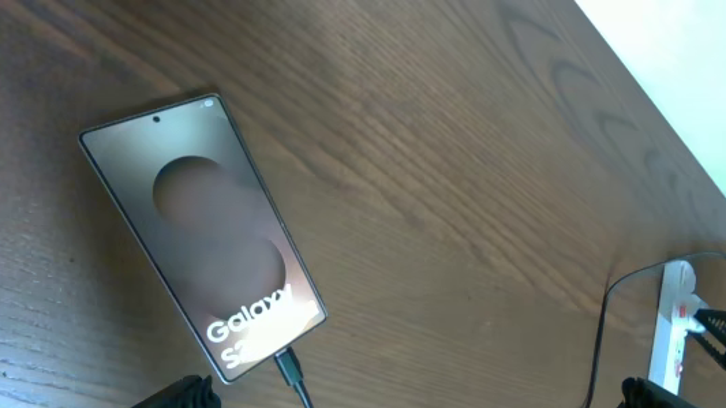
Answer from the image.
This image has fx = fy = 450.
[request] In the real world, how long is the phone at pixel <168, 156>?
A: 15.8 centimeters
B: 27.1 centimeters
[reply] A
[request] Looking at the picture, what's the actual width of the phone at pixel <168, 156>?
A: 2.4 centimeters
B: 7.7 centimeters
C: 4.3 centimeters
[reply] B
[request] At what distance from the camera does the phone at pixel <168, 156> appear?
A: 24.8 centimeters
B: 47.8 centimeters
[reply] A
